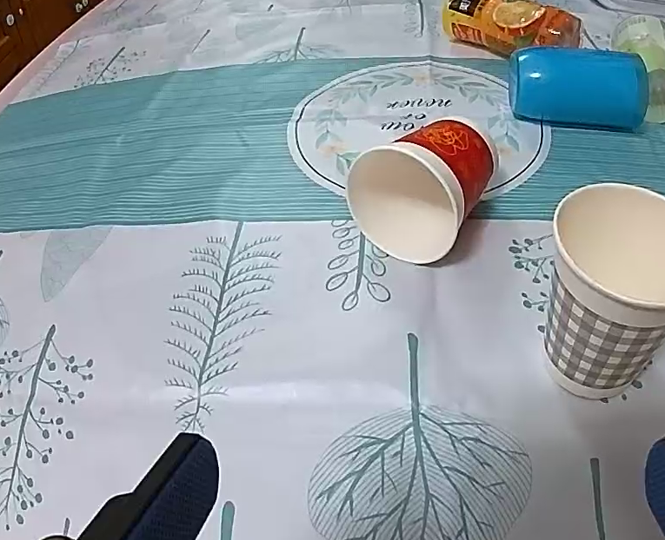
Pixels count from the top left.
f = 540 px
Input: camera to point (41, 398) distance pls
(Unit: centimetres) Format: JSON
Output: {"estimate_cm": 27.7}
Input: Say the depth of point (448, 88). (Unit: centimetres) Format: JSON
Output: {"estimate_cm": 43.4}
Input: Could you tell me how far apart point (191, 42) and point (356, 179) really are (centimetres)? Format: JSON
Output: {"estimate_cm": 38.3}
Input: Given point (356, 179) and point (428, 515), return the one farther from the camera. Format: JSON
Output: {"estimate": "point (356, 179)"}
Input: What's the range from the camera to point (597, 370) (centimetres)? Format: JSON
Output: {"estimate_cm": 21.5}
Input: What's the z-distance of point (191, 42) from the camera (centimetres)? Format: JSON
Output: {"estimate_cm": 56.4}
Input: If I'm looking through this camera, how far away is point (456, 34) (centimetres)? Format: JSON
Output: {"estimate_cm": 47.8}
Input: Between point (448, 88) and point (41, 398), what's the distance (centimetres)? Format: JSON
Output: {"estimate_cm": 38.8}
